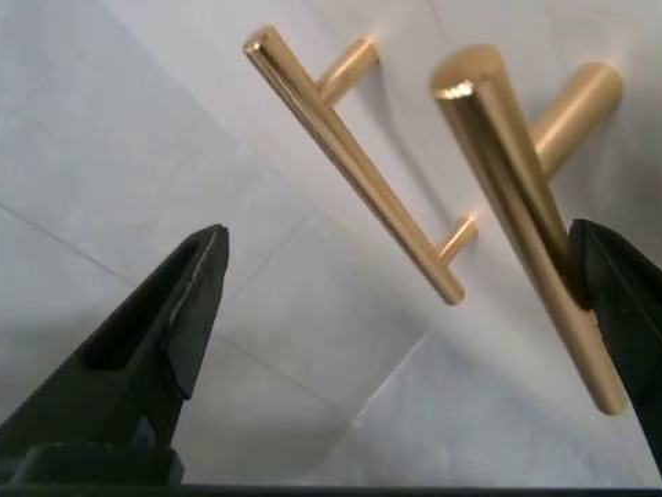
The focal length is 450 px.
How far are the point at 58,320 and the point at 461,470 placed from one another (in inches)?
22.75

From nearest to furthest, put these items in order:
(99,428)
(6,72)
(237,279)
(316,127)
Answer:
(99,428) < (316,127) < (6,72) < (237,279)

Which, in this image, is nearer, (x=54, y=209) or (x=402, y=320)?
(x=54, y=209)

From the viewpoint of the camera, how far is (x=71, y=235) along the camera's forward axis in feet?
1.598

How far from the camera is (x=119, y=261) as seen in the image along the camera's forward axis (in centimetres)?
52.2

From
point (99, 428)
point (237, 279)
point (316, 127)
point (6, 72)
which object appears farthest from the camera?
point (237, 279)

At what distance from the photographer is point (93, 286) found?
0.521 m

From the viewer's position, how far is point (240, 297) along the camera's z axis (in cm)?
61.5

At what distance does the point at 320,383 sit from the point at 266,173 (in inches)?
14.92

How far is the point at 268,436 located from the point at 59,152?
52.4 cm

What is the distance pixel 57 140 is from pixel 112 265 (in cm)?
14.3

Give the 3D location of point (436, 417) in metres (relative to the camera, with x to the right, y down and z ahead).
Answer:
(0.176, 0.280, 0.734)

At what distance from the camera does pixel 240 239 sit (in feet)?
1.898

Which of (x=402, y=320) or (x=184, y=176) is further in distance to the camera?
(x=402, y=320)

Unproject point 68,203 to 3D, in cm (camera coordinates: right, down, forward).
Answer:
(-26.2, -4.5, 47.3)

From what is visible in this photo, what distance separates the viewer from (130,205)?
0.500 m

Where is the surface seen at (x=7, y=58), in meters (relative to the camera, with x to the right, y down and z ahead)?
(-0.273, -0.161, 0.403)

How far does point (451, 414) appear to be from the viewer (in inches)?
28.41

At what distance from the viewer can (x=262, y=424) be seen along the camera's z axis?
73.3 cm

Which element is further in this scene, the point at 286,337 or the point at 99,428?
the point at 286,337

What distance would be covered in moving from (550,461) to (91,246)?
643 millimetres

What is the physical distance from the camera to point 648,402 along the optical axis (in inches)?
3.29

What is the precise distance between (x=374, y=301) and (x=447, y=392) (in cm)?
20.2
